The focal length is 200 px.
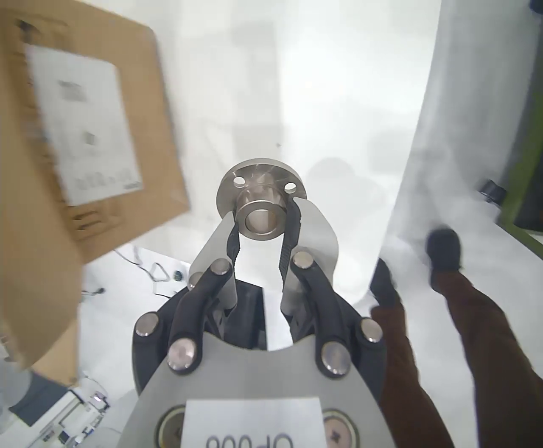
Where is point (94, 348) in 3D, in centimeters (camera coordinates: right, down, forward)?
(-224.9, 175.2, 258.2)

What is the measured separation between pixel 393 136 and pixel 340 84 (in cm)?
6.9

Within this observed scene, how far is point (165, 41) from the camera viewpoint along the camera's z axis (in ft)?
0.76

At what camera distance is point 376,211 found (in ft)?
0.69

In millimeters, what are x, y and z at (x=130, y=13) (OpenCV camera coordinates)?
(-167, -257, 233)

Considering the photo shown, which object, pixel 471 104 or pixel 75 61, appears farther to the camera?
pixel 471 104

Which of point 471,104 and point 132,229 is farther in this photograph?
point 471,104

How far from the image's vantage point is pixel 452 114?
22.77 inches

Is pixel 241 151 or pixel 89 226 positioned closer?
pixel 89 226

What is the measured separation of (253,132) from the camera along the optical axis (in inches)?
9.17

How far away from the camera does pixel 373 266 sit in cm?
23.4

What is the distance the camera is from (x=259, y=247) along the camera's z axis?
0.957ft

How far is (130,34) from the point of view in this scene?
202mm

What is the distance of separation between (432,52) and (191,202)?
31.6cm

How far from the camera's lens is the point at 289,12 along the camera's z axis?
175mm

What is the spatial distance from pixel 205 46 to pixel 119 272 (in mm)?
1984

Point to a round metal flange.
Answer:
(256, 186)

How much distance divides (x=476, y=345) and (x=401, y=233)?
1.373 ft
